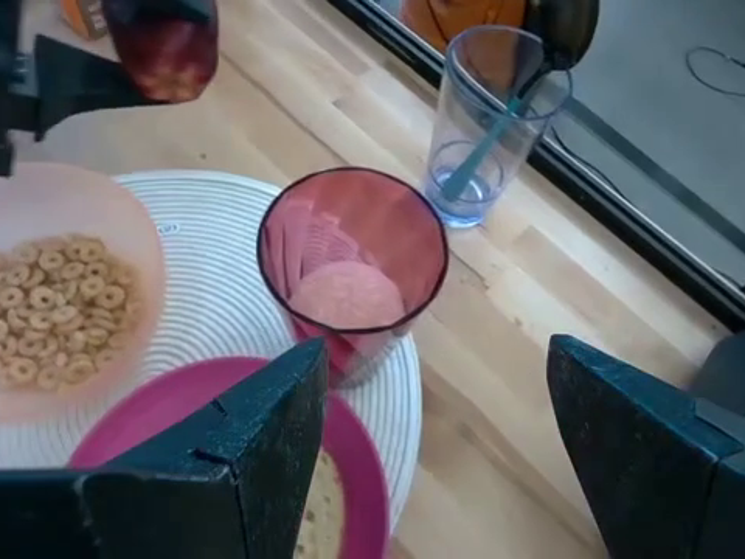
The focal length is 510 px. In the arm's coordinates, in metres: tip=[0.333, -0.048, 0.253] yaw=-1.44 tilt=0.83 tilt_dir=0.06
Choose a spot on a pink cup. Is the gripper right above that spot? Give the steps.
Pink cup: at (354, 272)
Going straight down, the gripper lands at: (382, 482)
Error right in the image ≈ -0.023 m
Error up in the image ≈ 0.122 m
Image right, in the arm's axes = (cos(yaw), sin(yaw)) = (cos(-1.44), sin(-1.44)) = (0.130, -0.991)
Image up, in the arm's axes = (-sin(yaw), cos(yaw)) = (0.991, 0.130)
Move = error right * image right + error up * image up = -0.023 * (0.130, -0.991) + 0.122 * (0.991, 0.130) = (0.118, 0.039) m
Target = tip + move = (0.333, -0.048) + (0.118, 0.039) = (0.451, -0.009) m
Length of the move = sqrt(0.118^2 + 0.039^2) = 0.124 m
Lined up (within 0.02 m)? 0.124 >= 0.02, so no
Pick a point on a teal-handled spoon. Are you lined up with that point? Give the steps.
Teal-handled spoon: at (483, 148)
Going straight down, the gripper lands at: (382, 482)
Error right in the image ≈ 0.060 m
Error up in the image ≈ 0.205 m
Image right, in the arm's axes = (cos(yaw), sin(yaw)) = (cos(-1.44), sin(-1.44)) = (0.130, -0.991)
Image up, in the arm's axes = (-sin(yaw), cos(yaw)) = (0.991, 0.130)
Move = error right * image right + error up * image up = 0.060 * (0.130, -0.991) + 0.205 * (0.991, 0.130) = (0.211, -0.033) m
Target = tip + move = (0.333, -0.048) + (0.211, -0.033) = (0.544, -0.081) m
Length of the move = sqrt(0.211^2 + (-0.033)^2) = 0.214 m
Lined up (within 0.02 m)? 0.214 >= 0.02, so no
